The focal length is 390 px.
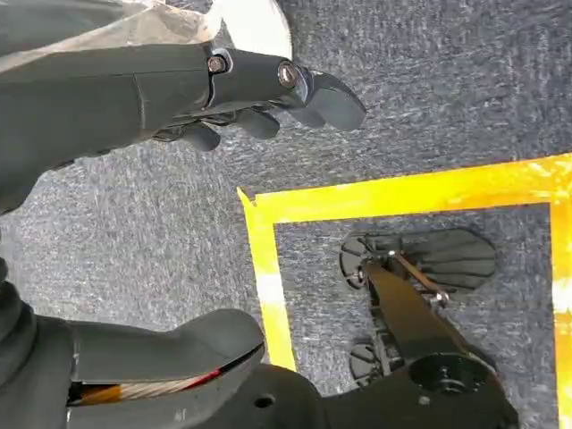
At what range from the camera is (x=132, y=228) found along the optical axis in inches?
43.55

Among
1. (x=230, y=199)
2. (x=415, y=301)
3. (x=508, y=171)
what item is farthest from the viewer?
(x=230, y=199)

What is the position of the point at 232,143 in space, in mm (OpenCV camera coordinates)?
(-122, -161, 873)

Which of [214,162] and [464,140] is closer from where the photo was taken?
[464,140]

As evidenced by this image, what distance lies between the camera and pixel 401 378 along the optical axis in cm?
28.2

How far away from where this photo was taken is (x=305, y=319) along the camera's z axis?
34.31 inches

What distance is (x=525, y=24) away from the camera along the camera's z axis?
22.09 inches

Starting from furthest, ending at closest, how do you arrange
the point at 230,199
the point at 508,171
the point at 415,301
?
the point at 230,199
the point at 508,171
the point at 415,301

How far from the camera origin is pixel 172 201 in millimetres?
1005

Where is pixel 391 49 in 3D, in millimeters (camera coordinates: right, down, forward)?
(175, -277, 658)

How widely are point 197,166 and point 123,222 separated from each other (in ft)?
1.167

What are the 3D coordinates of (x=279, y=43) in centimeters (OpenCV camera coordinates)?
(-1.4, -33.1, 74.8)

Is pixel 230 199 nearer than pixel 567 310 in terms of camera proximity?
No

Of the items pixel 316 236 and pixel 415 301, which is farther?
pixel 316 236

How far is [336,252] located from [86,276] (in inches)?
37.32

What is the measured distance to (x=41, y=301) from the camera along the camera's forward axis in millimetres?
1508

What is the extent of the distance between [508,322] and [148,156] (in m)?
0.887

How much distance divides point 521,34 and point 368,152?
27.8cm

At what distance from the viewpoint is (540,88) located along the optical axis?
56.8cm

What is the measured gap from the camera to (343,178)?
75.1 cm

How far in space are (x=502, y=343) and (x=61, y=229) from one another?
1.337 m

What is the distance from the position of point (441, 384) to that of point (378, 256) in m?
0.431

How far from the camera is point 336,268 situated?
0.801m
